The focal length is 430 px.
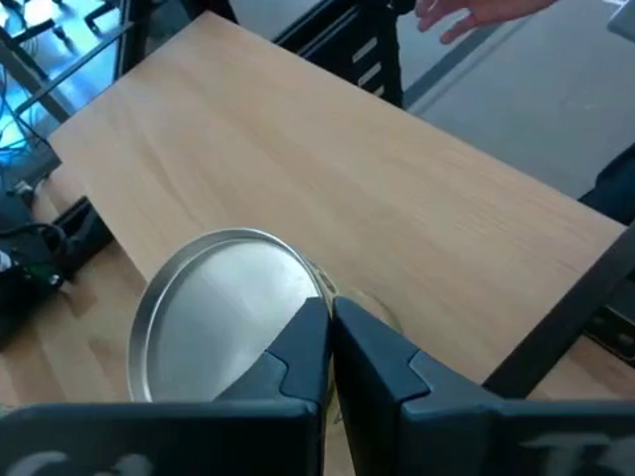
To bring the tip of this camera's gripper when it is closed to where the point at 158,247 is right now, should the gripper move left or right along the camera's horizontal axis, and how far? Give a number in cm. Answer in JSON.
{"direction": "left", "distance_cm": 10.6}

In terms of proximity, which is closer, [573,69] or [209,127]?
[209,127]

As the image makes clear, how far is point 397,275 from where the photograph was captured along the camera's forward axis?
0.225m

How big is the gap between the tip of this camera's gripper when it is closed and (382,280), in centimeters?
12.0

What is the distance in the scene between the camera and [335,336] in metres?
0.091

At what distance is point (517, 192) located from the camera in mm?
231

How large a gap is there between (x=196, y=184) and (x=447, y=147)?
0.163m

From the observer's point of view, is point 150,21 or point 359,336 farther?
point 150,21

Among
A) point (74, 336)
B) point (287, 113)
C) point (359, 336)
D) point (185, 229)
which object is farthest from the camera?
point (74, 336)

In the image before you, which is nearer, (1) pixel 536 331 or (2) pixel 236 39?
(1) pixel 536 331

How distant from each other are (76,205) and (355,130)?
0.383 m

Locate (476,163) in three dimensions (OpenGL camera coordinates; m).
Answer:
(0.089, 0.042, -0.246)

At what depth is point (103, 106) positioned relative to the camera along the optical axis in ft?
1.200

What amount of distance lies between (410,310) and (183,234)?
14.9 cm

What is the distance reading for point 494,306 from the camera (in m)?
0.206

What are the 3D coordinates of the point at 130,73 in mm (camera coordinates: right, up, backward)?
(-171, 151, -381)

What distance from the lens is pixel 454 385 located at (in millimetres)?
64

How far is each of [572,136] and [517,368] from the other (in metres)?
1.337

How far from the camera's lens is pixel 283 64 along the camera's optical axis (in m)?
0.332

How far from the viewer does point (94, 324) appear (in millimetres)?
431

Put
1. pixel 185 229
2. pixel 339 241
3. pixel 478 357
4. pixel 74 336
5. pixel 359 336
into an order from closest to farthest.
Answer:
1. pixel 359 336
2. pixel 478 357
3. pixel 339 241
4. pixel 185 229
5. pixel 74 336

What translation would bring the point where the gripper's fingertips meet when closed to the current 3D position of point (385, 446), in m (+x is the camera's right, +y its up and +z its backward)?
(0.008, -0.011, 0.044)

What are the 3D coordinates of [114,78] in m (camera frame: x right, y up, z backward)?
(-0.191, 0.150, -0.390)

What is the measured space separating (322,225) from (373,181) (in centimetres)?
4.1

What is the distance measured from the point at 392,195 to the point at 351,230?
1.25 inches

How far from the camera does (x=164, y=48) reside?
0.387 m

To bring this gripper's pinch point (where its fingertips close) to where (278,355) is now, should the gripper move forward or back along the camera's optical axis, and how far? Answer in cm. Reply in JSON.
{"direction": "back", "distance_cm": 3.7}
